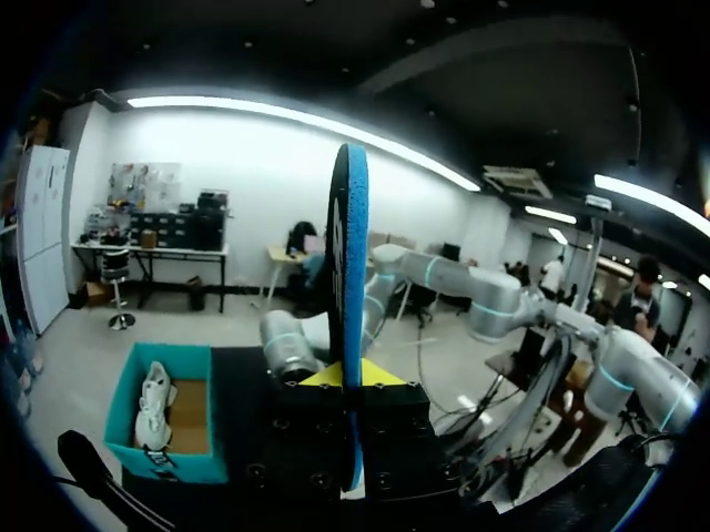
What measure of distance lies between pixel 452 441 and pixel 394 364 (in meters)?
1.326

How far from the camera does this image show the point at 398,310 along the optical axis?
3.559 meters

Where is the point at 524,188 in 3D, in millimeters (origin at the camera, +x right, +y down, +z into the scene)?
(2958, -1458, 3153)

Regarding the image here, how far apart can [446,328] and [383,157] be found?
2.829 meters

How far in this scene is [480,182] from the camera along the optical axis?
12.634 feet

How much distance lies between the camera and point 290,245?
2.855 m

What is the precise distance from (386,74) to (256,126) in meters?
1.674

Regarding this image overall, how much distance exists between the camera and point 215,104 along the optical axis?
1761 millimetres

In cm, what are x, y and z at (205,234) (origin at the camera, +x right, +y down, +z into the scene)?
(-165.0, -41.2, 217.9)

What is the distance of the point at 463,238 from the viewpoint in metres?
4.705

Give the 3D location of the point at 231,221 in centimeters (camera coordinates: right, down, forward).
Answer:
(-154.5, -63.0, 257.5)

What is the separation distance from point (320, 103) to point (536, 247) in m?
6.621

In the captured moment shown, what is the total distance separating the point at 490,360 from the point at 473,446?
554mm

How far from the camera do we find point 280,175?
2704mm

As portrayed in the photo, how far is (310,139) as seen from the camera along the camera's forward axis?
8.930 ft

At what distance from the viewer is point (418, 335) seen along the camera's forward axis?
302.6 centimetres

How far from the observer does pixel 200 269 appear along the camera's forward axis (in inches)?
101.93

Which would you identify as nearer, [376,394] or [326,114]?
[376,394]

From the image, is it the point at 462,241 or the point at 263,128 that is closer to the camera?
the point at 263,128

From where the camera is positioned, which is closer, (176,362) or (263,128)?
(176,362)

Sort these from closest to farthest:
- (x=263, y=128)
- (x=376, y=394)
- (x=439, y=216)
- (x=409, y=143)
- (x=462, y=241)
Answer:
(x=376, y=394) < (x=263, y=128) < (x=409, y=143) < (x=439, y=216) < (x=462, y=241)

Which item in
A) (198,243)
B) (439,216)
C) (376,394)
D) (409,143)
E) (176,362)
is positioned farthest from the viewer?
(439,216)

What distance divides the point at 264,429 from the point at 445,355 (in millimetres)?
2548
